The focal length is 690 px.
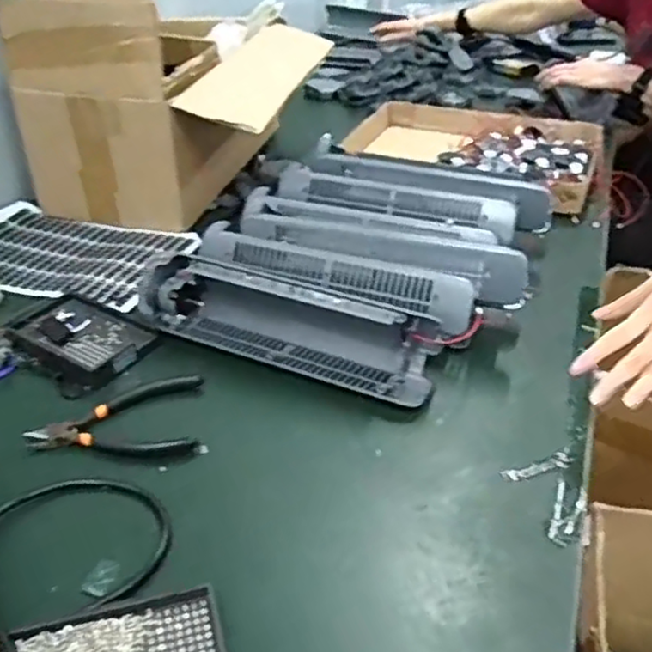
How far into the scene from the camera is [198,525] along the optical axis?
51.7 cm

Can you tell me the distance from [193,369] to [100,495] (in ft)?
0.506

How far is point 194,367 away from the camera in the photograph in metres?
0.656

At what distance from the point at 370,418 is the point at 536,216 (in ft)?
1.186

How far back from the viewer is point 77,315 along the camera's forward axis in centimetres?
70.3

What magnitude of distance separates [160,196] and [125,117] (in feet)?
0.348

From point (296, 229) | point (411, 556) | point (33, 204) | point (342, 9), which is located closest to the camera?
point (411, 556)

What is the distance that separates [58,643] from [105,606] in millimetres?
37

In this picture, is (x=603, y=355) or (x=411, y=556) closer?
(x=411, y=556)

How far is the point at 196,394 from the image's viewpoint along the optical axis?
0.628m

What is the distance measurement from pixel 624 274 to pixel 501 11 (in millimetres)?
696

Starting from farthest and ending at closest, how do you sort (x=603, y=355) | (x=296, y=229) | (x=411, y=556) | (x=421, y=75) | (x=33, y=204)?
(x=421, y=75)
(x=33, y=204)
(x=296, y=229)
(x=603, y=355)
(x=411, y=556)

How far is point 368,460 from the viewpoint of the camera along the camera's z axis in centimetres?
56.9

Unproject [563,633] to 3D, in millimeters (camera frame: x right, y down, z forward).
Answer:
(152, 197, 453)

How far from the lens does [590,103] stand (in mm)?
1193

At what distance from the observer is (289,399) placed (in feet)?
2.044

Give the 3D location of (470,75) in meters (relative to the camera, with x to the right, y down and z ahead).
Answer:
(0.298, -0.519, 1.415)

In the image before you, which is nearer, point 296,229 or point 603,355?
point 603,355

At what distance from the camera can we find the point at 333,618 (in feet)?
1.542

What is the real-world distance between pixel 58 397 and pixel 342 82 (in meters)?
0.968

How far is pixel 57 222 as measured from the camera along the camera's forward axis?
90.6cm

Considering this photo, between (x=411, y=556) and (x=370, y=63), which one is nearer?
(x=411, y=556)

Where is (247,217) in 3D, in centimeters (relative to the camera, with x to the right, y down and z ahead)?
(-8.4, -11.6, 72.9)
